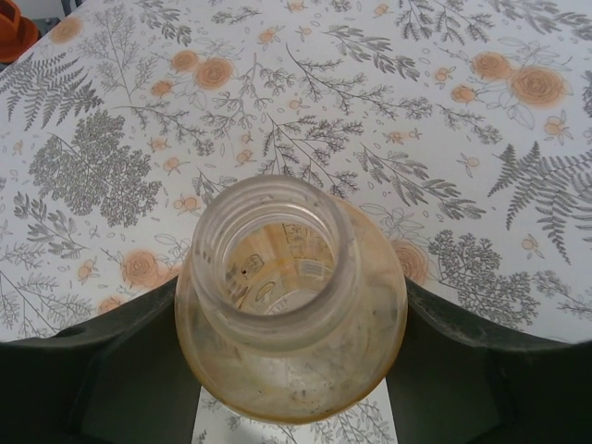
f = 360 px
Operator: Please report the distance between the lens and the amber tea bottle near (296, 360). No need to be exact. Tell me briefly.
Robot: 10 centimeters.
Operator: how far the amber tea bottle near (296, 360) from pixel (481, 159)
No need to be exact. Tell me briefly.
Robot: About 25 centimeters apart.
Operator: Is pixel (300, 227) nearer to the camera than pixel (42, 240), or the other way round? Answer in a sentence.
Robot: Pixel (300, 227) is closer to the camera.
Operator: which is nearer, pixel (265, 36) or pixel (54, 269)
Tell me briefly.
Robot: Looks like pixel (54, 269).
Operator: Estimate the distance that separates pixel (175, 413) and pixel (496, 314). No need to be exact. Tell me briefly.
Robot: approx 22 centimeters
